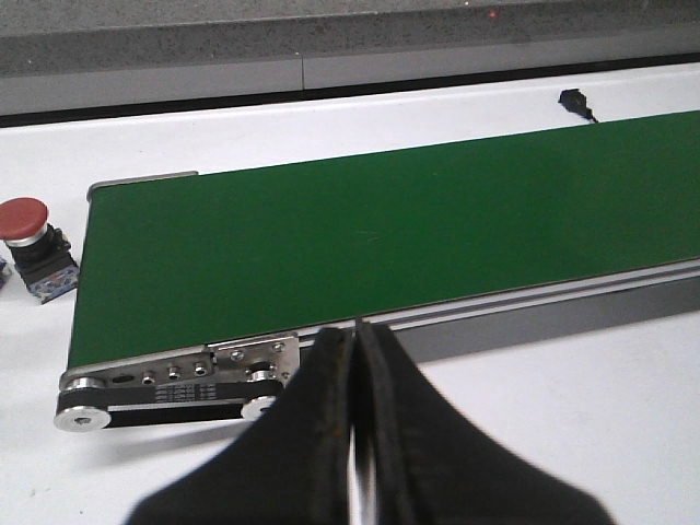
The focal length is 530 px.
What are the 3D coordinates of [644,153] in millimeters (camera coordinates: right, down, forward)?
(236, -68, 434)

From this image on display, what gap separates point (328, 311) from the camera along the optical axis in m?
0.328

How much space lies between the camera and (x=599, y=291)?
0.361 m

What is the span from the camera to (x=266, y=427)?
76 millimetres

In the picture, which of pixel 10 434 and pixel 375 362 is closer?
pixel 375 362

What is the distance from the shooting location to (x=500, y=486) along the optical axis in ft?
0.203

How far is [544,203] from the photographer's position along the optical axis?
39.4 cm

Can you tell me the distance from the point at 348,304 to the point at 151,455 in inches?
6.05

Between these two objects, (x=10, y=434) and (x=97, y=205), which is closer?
(x=10, y=434)

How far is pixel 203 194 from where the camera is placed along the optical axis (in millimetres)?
394

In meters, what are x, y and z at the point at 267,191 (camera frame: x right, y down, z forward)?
(-0.062, -0.034, 0.397)

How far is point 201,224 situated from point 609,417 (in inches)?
11.94

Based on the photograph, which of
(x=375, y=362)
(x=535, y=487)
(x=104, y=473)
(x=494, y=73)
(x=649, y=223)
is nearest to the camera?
(x=535, y=487)

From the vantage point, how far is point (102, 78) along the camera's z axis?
1.749 feet

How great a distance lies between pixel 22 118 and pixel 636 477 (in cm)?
61.7

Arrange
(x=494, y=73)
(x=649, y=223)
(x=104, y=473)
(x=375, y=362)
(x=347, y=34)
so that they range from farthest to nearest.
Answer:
1. (x=494, y=73)
2. (x=347, y=34)
3. (x=649, y=223)
4. (x=104, y=473)
5. (x=375, y=362)

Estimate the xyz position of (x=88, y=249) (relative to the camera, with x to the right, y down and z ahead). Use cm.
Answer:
(-17.4, 0.8, 35.7)

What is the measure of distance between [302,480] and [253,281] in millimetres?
285

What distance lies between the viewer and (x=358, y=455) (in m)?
0.118

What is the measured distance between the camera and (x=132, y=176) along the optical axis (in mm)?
504

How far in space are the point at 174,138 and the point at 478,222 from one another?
0.326 metres

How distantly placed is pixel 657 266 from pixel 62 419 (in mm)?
369

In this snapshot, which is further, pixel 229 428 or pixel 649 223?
pixel 649 223
